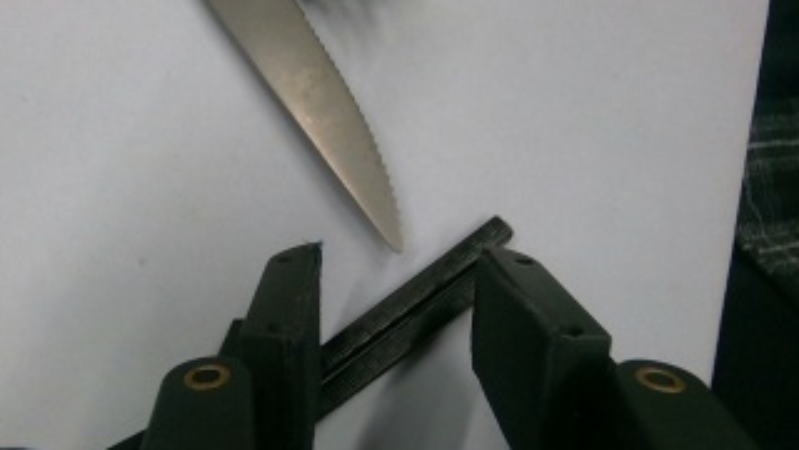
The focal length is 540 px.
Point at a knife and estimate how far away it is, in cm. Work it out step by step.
Pixel: (253, 8)
Edge pixels: (285, 104), (333, 68)
Apparent size = sqrt((333 - 285)^2 + (104 - 68)^2) = 60 px
Physical size ≈ 1.6 cm
Depth = focal length * physical size / apparent size = 540 * 1.6 / 60 = 14.4 cm
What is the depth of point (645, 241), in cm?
12.7
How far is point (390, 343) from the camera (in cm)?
11.9
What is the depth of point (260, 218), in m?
0.132
